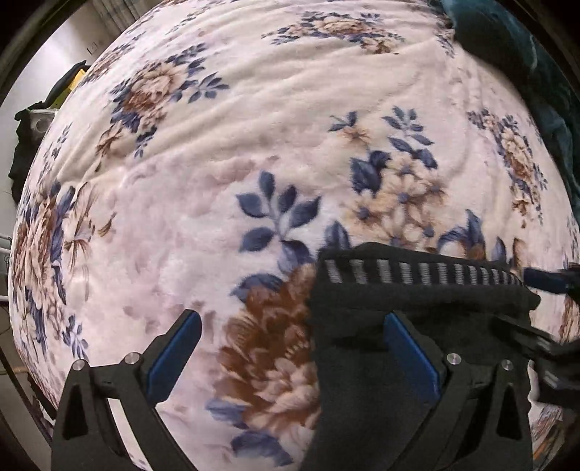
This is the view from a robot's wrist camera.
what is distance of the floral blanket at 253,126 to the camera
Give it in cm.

14

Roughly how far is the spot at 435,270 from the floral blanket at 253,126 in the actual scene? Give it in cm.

15

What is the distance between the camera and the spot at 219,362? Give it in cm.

12

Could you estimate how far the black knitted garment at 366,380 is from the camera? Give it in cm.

11

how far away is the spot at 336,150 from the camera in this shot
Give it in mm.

138

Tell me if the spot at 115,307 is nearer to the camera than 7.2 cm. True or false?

false

